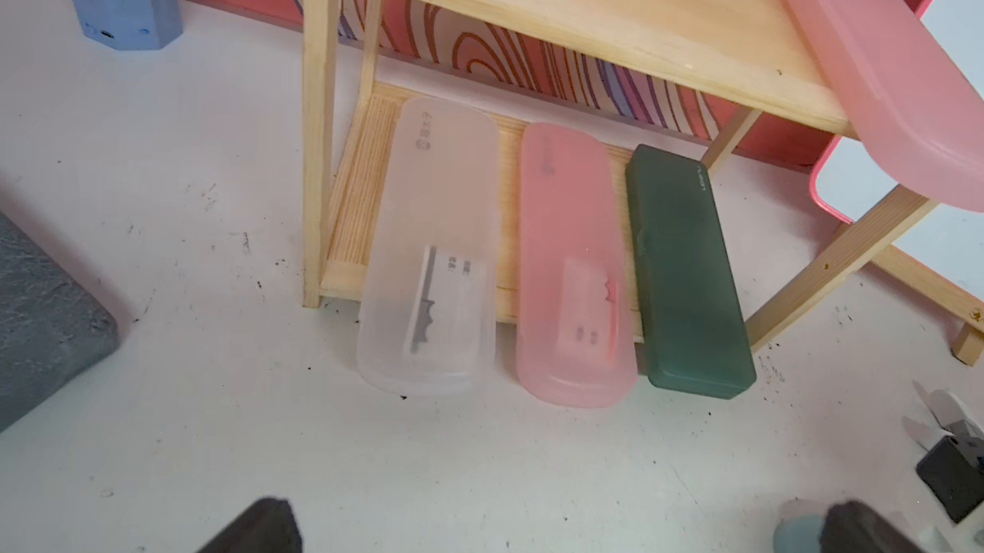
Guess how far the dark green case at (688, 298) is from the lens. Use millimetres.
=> approx. 374 mm
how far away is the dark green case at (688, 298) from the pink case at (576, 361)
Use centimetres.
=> approx. 9.9 cm
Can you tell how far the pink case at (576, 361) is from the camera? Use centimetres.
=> approx. 32.3 cm
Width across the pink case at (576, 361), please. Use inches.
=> approx. 3.0 in
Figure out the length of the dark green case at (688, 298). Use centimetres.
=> approx. 19.8 cm
